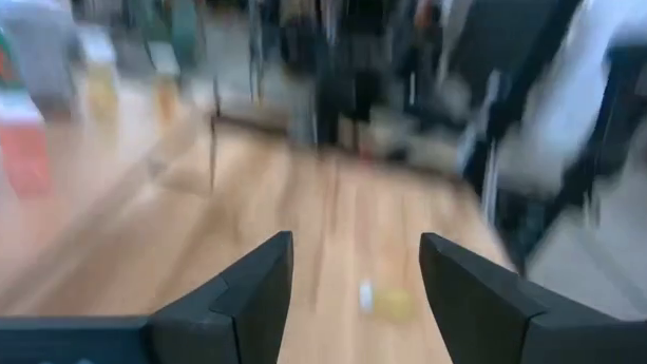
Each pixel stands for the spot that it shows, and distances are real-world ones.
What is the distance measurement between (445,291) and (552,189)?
0.833 metres

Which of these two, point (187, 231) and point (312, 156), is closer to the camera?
point (187, 231)

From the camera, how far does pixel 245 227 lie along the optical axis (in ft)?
1.502

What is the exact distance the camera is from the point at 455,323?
81mm

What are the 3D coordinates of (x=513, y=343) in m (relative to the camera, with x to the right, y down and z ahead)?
(0.034, 0.029, 0.060)

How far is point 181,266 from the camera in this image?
0.383m

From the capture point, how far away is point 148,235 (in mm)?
411

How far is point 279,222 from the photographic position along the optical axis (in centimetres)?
48.0

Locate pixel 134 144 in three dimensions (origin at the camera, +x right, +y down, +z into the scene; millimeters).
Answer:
(-171, -34, 310)

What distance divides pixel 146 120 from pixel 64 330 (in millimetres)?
361

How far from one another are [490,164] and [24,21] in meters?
0.773

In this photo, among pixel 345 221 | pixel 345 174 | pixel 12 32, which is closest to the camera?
pixel 12 32

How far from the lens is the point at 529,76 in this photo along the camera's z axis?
0.647m

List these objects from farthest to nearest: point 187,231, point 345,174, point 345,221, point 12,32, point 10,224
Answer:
point 345,174, point 345,221, point 187,231, point 12,32, point 10,224

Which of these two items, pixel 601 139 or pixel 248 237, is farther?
pixel 601 139

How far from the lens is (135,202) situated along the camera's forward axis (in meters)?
0.455

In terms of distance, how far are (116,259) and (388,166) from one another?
483 millimetres

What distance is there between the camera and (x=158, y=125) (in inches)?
13.79

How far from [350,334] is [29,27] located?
16.44 inches

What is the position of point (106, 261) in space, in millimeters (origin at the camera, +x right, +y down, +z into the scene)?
(-236, 86, 369)

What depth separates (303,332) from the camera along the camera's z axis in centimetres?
34.4

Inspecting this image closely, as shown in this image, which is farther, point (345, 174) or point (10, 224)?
point (345, 174)
